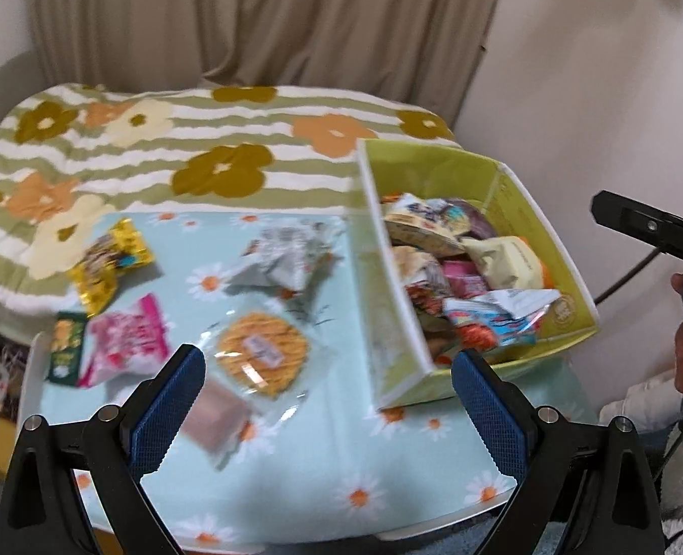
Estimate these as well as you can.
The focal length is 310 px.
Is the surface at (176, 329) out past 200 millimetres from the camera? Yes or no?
Yes.

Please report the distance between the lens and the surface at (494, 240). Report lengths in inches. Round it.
14 inches.

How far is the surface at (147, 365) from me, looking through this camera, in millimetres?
268 millimetres.

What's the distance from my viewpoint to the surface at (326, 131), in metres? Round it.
0.95 metres.

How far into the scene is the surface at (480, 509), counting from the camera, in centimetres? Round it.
24 centimetres.

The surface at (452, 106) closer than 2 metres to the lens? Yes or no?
Yes.

